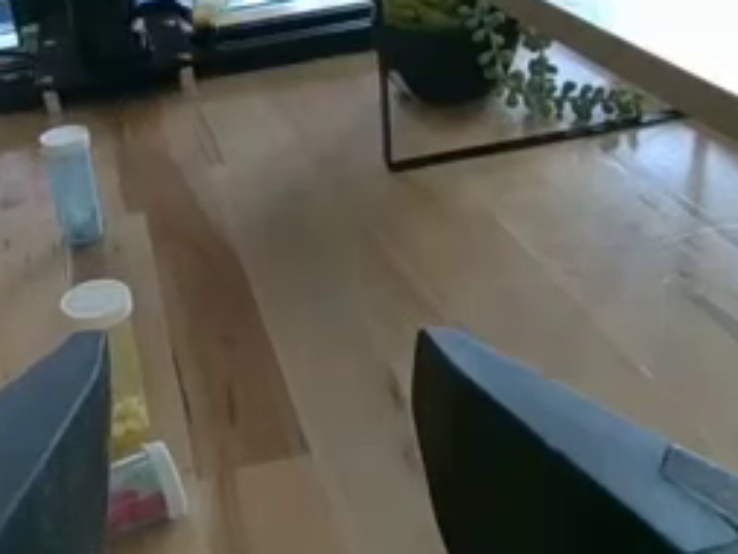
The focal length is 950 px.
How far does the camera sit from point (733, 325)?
426mm

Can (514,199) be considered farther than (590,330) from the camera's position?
Yes

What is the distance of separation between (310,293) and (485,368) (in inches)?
14.19

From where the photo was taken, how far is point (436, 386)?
0.102 meters

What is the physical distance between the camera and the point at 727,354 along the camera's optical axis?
1.340 ft

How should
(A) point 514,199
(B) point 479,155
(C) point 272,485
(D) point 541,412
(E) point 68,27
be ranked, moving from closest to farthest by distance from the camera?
1. (D) point 541,412
2. (C) point 272,485
3. (A) point 514,199
4. (B) point 479,155
5. (E) point 68,27

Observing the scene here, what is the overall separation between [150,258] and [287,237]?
0.242 feet

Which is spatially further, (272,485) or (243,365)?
(243,365)

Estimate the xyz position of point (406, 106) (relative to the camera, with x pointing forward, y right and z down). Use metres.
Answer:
(0.653, 0.023, -0.117)

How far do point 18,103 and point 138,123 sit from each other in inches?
4.48

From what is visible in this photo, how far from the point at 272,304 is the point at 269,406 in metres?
0.075

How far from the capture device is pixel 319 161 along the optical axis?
585 millimetres

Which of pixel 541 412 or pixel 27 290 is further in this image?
pixel 27 290

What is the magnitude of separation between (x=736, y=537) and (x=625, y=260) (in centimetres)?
41.5

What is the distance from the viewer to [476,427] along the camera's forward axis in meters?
0.093

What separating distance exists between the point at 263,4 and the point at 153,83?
0.509 ft

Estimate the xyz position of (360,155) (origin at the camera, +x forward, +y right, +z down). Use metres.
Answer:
(0.591, -0.007, -0.075)

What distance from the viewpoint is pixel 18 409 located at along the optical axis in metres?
0.080

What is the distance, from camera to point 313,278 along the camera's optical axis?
46.9cm

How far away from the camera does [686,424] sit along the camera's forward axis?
1.224 ft

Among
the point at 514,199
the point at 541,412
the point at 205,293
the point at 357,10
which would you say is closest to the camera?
the point at 541,412

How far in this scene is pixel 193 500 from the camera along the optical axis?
1.119 ft

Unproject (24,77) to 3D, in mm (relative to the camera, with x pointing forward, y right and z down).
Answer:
(690, -265, -154)
